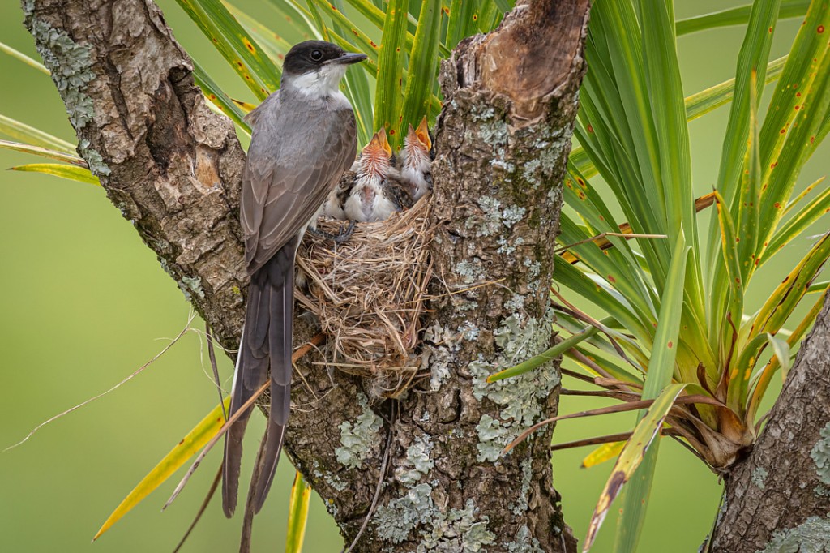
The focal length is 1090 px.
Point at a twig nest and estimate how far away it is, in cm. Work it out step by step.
Pixel: (372, 296)
Edge pixels: (372, 222), (372, 392)
Apparent span = 392 − 222 = 170 px
True span ≈ 9.4 cm
Depth = focal length × true span / apparent span = 1090 × 9.4 / 170 = 60.3 cm
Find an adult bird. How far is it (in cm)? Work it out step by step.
Pixel: (279, 227)
Edge pixels: (229, 516), (315, 40)
Apparent span = √((315 − 229)² + (516 − 40)²) = 484 px
True span ≈ 28.3 cm
Depth = focal length × true span / apparent span = 1090 × 28.3 / 484 = 63.7 cm
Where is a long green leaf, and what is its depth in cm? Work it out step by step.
Pixel: (652, 392)
Edge pixels: (626, 551), (682, 233)
Apparent span = √((682 − 626)² + (551 − 233)²) = 323 px
True span ≈ 14.9 cm
Depth = focal length × true span / apparent span = 1090 × 14.9 / 323 = 50.3 cm
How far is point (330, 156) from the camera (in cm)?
68.8
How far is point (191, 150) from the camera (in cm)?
55.6
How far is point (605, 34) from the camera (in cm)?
56.2
